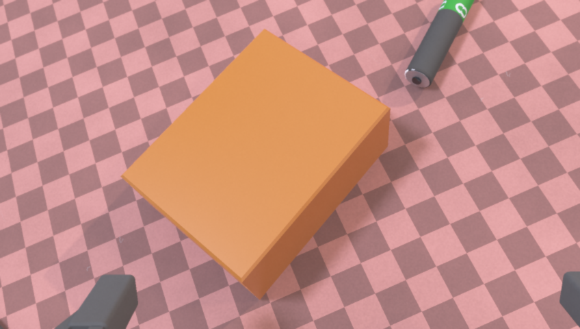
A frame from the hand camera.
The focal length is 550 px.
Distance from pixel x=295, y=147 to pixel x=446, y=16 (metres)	0.083 m
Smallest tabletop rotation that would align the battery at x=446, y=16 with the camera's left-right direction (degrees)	61°
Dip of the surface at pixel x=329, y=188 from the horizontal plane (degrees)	90°
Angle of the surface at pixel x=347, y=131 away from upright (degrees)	90°
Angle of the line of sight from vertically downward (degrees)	25°
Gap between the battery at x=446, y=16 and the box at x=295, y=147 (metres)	0.025 m
